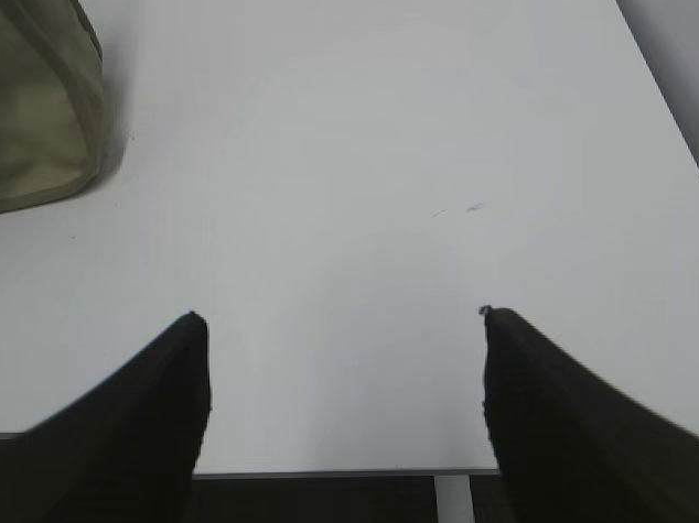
At what distance from the camera does point (440, 281) appear, in centimetres? 36.9 centimetres.
i need the depth for point (412, 439)
(in centimetres) 31.5 centimetres.
Are the camera and point (31, 52) separated by more than 50 centimetres? (Y/N) N.
camera to point (680, 454) distance pls
(in centimetres) 6.9 centimetres.
How far does point (509, 225) sit from point (440, 281), in centimetres? 7.2 centimetres.
